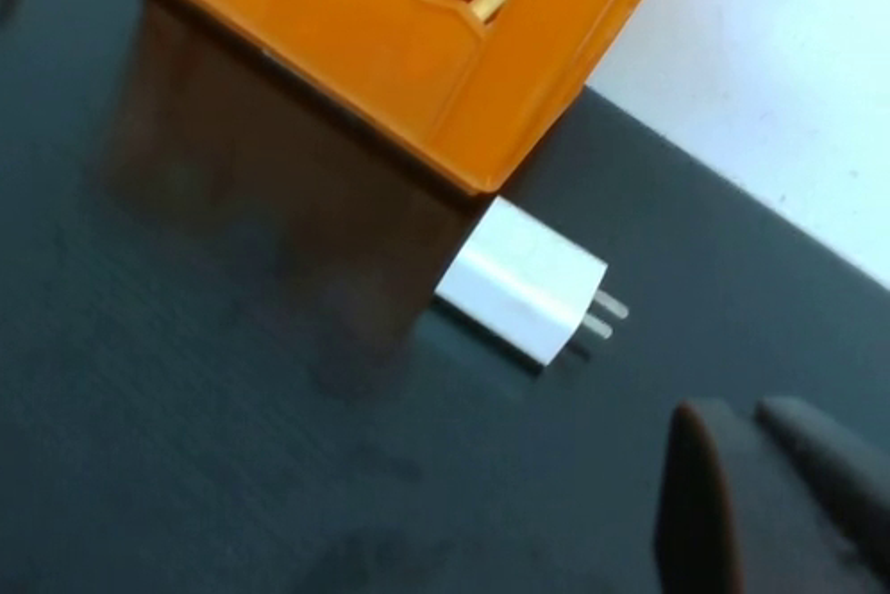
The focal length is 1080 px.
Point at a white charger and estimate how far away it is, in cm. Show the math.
Position in the image: (526, 280)
Edges: (499, 344), (568, 240)
Size in the image = sqrt((568 - 499)**2 + (344 - 240)**2) = 125 px
Actual size ~ 5.0 cm
Depth = focal length * actual size / size in the image = 1080 * 5.0 / 125 = 43.2 cm
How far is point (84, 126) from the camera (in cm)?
41.1
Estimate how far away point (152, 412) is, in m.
0.335
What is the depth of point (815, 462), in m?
0.100
